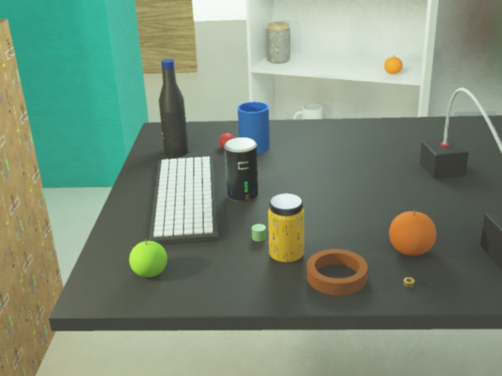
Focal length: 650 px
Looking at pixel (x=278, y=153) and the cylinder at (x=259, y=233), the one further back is pixel (x=278, y=153).
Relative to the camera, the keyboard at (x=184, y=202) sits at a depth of 1.34 m.
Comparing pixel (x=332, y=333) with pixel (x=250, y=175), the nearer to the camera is pixel (x=250, y=175).
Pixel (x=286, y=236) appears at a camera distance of 1.13 m.
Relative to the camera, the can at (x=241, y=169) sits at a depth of 1.32 m.
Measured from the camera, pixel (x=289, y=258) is 1.15 m away.
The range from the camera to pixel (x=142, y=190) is 1.42 m.
